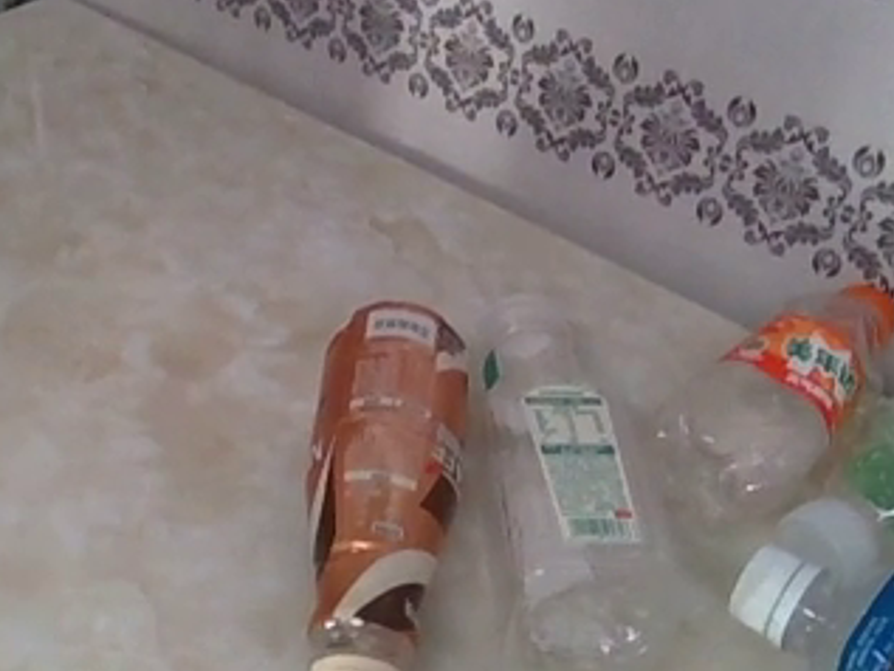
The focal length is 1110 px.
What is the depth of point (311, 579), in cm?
41.8
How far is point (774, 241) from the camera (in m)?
0.531
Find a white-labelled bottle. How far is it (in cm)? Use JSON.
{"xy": [596, 579], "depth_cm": 35.9}
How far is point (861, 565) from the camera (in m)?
0.385
